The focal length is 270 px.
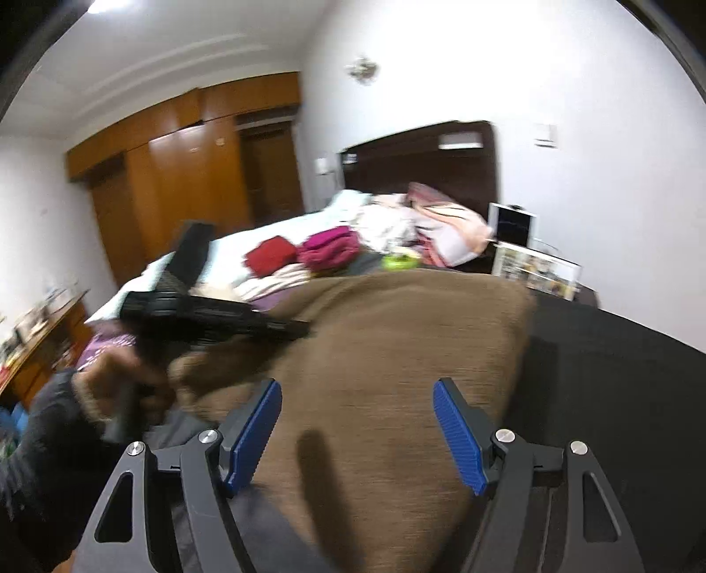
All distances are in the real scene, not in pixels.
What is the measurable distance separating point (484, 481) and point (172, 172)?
3.622m

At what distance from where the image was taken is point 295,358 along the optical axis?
199mm

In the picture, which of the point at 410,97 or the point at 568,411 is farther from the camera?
the point at 410,97

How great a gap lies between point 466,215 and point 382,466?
109.9 cm

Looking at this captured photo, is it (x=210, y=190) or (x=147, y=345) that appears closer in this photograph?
(x=147, y=345)

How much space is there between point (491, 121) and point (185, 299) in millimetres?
1275

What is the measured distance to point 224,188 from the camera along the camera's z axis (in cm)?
276.6

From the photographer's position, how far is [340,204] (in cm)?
165.1

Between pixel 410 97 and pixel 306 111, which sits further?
pixel 306 111

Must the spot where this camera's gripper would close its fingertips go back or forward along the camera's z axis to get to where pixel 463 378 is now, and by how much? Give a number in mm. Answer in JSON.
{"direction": "forward", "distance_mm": 27}

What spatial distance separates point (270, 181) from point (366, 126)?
2280 millimetres

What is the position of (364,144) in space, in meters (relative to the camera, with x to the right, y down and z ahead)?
(0.061, -1.280, 1.808)

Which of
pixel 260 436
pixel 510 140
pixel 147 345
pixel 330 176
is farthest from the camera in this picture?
pixel 330 176

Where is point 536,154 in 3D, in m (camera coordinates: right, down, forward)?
(0.689, -0.604, 0.746)

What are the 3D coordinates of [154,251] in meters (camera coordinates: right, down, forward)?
(-2.468, -0.743, 2.611)

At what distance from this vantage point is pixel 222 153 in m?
2.569

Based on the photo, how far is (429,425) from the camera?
0.461 ft

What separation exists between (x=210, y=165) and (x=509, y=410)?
3.525 metres

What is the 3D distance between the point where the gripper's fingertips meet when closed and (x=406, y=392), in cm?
4.3

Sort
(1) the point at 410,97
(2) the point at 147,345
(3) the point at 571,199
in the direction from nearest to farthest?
(2) the point at 147,345 → (3) the point at 571,199 → (1) the point at 410,97

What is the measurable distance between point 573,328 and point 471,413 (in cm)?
31.1

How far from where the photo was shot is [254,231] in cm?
180.2

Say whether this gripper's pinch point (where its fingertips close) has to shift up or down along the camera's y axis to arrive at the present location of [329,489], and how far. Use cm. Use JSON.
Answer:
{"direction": "down", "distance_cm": 6.0}

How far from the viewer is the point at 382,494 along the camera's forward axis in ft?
0.382

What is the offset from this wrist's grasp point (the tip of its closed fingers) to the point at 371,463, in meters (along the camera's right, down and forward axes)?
(0.007, 0.045, 0.001)

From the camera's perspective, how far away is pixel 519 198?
0.909 meters

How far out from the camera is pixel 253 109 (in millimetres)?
2496
